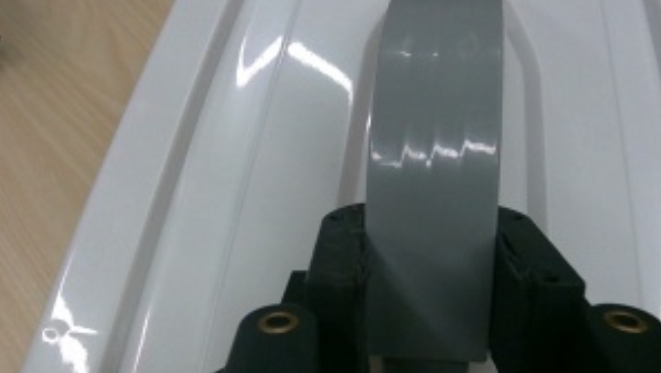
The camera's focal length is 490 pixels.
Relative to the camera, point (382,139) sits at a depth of 9.8 centimeters.
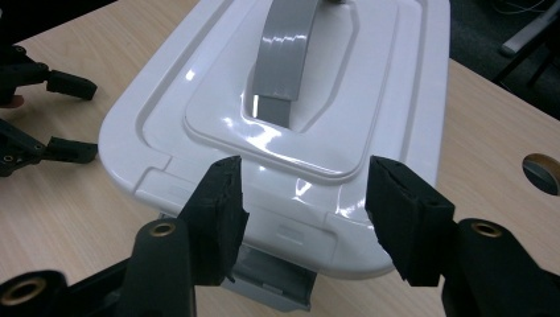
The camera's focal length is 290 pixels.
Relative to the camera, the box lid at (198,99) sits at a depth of 15.5 centimeters.
